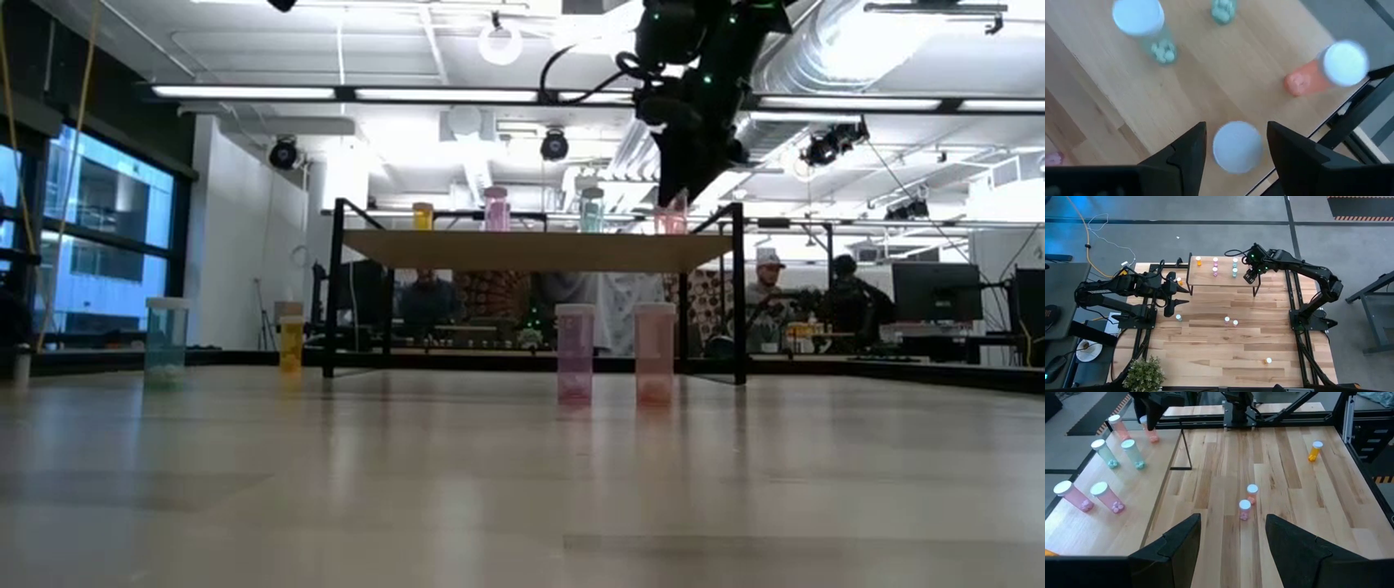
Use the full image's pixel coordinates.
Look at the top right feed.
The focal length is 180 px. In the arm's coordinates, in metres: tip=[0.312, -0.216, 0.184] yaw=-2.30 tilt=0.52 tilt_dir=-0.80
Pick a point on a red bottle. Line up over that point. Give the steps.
Red bottle: pixel (1307, 79)
Going straight down, the gripper lands at: (1240, 128)
Gap right in the picture ≈ 0.054 m
Gap up in the picture ≈ 0.037 m
Picture right, in the arm's axes = (cos(yaw), sin(yaw)) = (cos(-2.30), sin(-2.30)) = (-0.666, -0.746)
Picture up, in the arm's axes = (-sin(yaw), cos(yaw)) = (0.746, -0.666)
Move = gap right × picture right + gap up × picture up = 0.054 × (-0.666, -0.746) + 0.037 × (0.746, -0.666) = (-0.008, -0.065) m
New position = tip + move = (0.312, -0.216) + (-0.008, -0.065) = (0.304, -0.281) m
Length of the move = √((-0.008)² + (-0.065)²) = 0.065 m
Lined up before moving (within 0.02 m)? 0.065 ≥ 0.02, so no
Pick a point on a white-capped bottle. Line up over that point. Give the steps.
White-capped bottle: pixel (1237, 147)
Going straight down, the gripper lands at: (1240, 128)
Gap right in the picture ≈ -0.004 m
Gap up in the picture ≈ -0.010 m
Picture right, in the arm's axes = (cos(yaw), sin(yaw)) = (cos(-2.30), sin(-2.30)) = (-0.666, -0.746)
Picture up, in the arm's axes = (-sin(yaw), cos(yaw)) = (0.746, -0.666)
Move = gap right × picture right + gap up × picture up = -0.004 × (-0.666, -0.746) + (-0.010) × (0.746, -0.666) = (-0.005, 0.010) m
New position = tip + move = (0.312, -0.216) + (-0.005, 0.010) = (0.307, -0.206) m
Length of the move = √((-0.005)² + 0.010²) = 0.011 m
Lined up before moving (within 0.02 m)? 0.011 < 0.02, so yes
